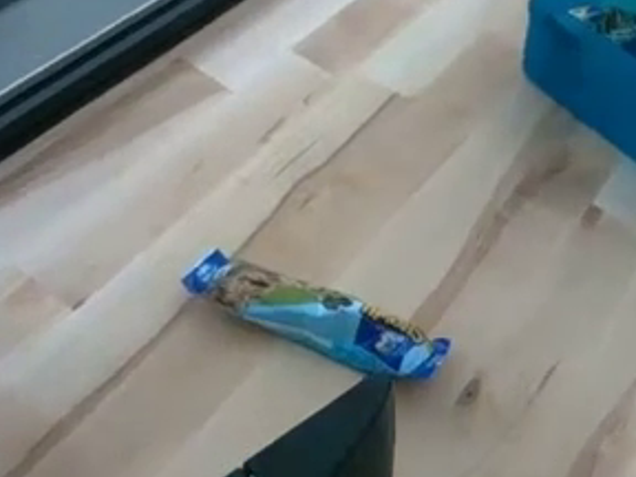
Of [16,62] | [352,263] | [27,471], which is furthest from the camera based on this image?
[16,62]

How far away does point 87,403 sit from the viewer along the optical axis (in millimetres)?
342

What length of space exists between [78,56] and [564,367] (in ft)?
1.068

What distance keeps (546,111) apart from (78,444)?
339 millimetres

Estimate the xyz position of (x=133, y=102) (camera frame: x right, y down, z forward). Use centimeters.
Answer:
(-10.4, -7.9, 45.3)

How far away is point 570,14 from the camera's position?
0.426m

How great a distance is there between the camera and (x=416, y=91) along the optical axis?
0.471 metres

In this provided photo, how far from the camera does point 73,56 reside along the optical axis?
0.448 m

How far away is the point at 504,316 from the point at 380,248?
7.8cm

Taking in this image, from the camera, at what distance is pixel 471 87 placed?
47.6 centimetres

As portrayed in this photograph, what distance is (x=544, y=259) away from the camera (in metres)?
0.396

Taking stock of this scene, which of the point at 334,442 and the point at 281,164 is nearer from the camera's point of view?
the point at 334,442

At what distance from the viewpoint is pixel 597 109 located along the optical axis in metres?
0.446

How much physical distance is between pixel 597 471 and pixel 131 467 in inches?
8.42

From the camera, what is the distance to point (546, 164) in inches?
17.27

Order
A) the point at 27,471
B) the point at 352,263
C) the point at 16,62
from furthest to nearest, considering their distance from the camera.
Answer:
1. the point at 16,62
2. the point at 352,263
3. the point at 27,471

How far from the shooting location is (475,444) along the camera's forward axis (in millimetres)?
330

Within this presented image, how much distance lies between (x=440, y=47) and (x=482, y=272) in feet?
0.611

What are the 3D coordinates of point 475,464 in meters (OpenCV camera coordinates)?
(0.074, 0.107, 0.325)

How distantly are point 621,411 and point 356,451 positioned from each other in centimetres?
30.7

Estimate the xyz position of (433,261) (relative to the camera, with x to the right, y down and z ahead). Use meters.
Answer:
(0.065, 0.013, 0.393)

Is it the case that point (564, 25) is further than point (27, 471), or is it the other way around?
point (564, 25)
